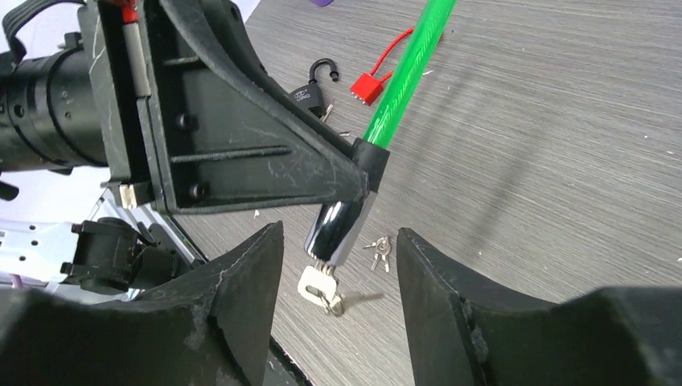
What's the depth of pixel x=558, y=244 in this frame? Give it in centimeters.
Around 30.9 cm.
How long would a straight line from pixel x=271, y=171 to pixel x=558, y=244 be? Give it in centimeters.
Around 28.1 cm.
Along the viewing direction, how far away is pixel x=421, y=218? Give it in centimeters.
Around 37.8 cm.
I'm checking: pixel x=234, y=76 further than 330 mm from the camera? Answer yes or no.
No.
